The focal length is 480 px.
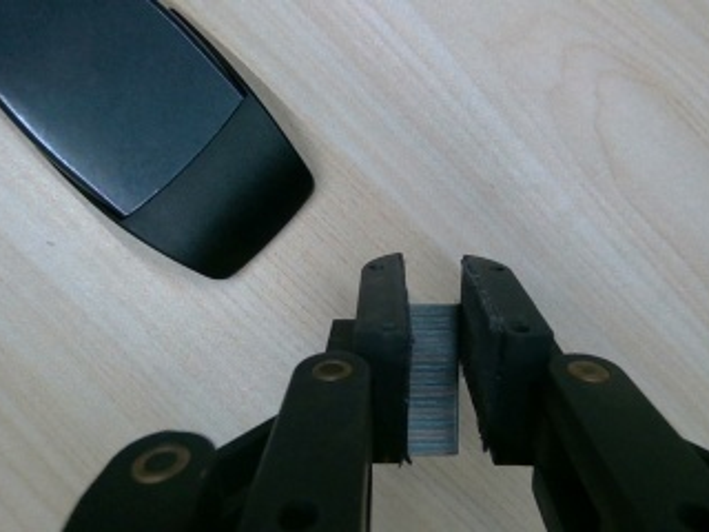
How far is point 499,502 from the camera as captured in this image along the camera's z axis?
13.0 cm

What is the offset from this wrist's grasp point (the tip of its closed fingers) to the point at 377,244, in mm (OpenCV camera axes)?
(-11, -14, 22)

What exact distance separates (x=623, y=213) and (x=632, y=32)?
53 mm

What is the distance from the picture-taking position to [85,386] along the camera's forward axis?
13.5 cm

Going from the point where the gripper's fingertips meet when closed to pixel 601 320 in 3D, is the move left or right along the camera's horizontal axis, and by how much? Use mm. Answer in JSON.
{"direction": "right", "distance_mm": 52}

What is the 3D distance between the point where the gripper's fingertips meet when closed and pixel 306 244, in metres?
0.040

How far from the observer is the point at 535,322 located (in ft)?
0.242

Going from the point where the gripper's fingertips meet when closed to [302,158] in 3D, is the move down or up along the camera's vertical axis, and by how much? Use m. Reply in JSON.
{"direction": "up", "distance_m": 0.038}

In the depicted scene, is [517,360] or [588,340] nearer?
[517,360]

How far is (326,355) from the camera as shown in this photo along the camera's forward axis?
7.6 cm

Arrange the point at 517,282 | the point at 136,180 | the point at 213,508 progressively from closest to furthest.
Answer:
the point at 213,508, the point at 517,282, the point at 136,180

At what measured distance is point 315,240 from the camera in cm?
13.4

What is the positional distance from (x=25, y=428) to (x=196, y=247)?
0.070 m

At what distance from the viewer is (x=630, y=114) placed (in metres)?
0.132

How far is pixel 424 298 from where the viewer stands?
0.133 m

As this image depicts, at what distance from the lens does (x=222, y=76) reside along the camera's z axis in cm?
12.1

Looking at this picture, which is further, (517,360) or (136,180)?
(136,180)

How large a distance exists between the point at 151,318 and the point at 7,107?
2.43 inches

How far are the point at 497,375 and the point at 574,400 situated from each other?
0.043ft

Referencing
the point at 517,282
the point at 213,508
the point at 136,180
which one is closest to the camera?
the point at 213,508

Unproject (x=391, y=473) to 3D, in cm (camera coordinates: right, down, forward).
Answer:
(1.0, 5.7, 13.1)

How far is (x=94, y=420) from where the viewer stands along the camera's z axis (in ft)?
0.442

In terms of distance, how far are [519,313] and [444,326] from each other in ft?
0.079

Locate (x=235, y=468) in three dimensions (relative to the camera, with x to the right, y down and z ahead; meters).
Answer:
(-0.016, 0.027, 0.066)

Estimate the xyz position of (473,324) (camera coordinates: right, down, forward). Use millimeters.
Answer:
(22, 11, 88)

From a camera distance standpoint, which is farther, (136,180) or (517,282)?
(136,180)
